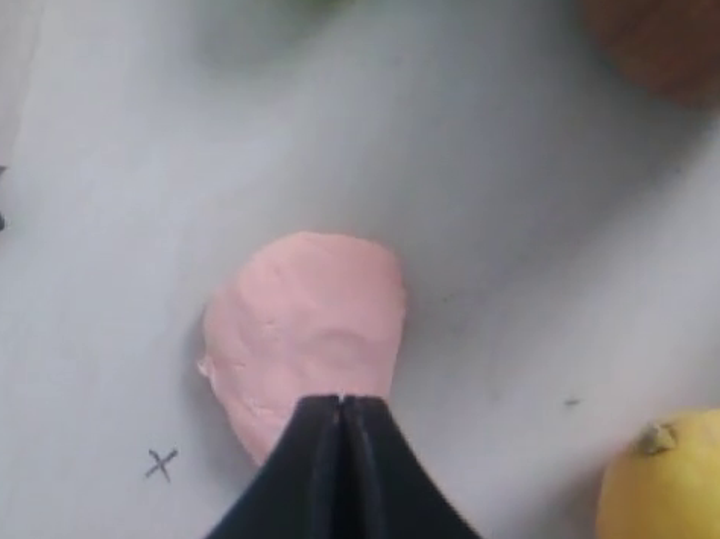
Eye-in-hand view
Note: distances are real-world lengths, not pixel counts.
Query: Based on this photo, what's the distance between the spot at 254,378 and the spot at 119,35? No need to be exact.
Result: 9 cm or so.
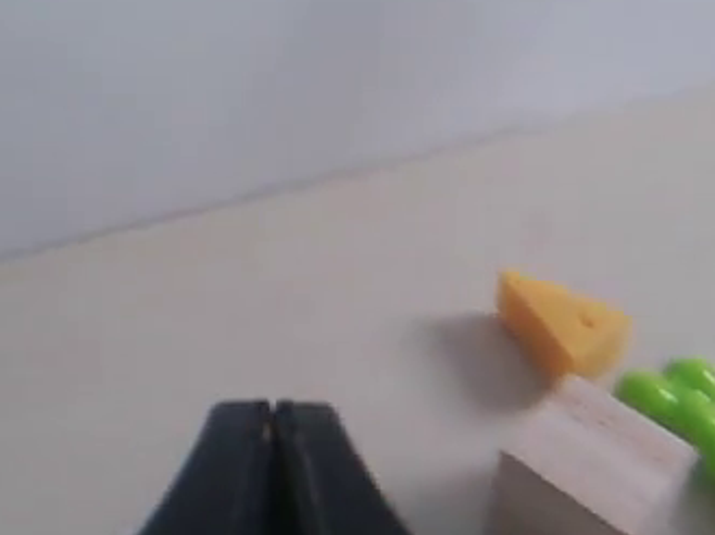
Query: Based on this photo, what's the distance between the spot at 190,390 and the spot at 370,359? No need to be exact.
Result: 10 cm or so.
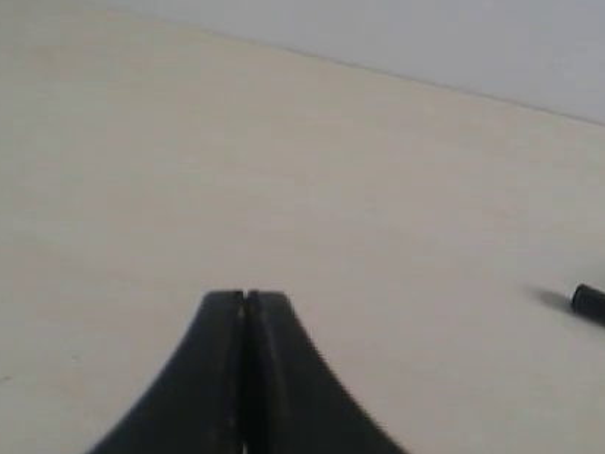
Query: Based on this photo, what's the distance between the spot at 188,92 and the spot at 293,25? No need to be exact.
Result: 15 cm or so.
